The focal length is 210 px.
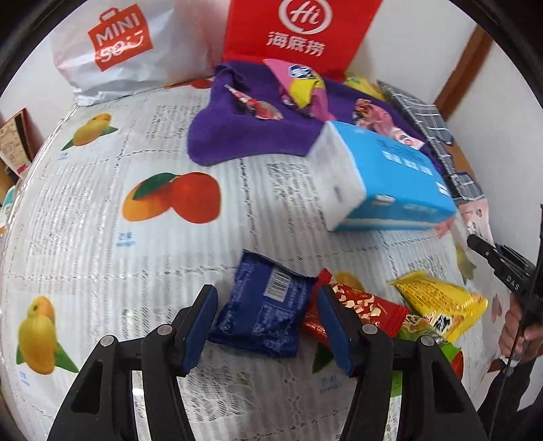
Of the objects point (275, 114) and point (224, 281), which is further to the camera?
point (275, 114)

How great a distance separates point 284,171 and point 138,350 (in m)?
0.180

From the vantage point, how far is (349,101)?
31.8 centimetres

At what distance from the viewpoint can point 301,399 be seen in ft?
0.332

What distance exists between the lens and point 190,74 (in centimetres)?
24.5

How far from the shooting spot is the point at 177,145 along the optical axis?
0.587ft

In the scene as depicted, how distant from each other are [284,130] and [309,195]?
65mm

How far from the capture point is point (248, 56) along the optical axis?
249 millimetres

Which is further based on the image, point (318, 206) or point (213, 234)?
point (318, 206)

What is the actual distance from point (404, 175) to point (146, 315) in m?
0.219

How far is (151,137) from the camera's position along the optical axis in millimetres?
178

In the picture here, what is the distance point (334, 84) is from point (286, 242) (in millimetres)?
335

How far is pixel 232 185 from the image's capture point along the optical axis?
170 millimetres

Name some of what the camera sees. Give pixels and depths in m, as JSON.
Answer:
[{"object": "dark blue snack packet", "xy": [263, 312], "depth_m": 0.111}]

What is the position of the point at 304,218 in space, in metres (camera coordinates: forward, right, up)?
(0.170, 0.030, 0.014)

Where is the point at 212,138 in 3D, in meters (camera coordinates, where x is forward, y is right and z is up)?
(0.161, -0.047, 0.083)

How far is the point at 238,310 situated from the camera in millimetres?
109

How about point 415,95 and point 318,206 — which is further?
point 415,95
